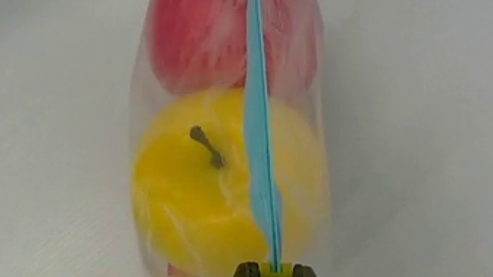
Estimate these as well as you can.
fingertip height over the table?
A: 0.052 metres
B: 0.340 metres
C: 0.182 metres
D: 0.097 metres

C: 0.182 metres

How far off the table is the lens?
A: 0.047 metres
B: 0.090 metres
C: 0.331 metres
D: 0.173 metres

C: 0.331 metres

